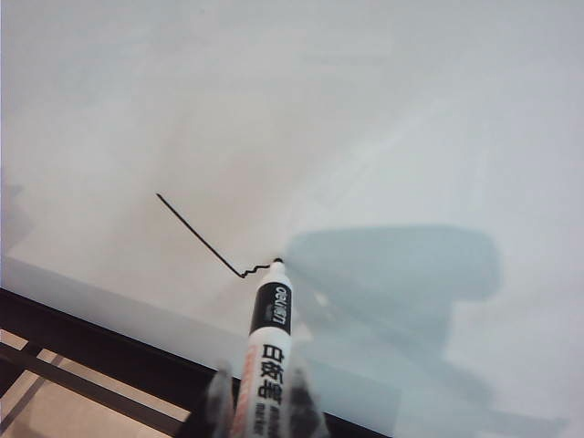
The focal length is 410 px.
> The spot at pixel (337, 85) — depth (mm)? Just the number.
118
> Give me the depth of the spot at pixel (203, 380). I need it in mm. Just the number.
353
> Depth estimate for the spot at pixel (544, 423), please. I need it in mm. Just the number.
199
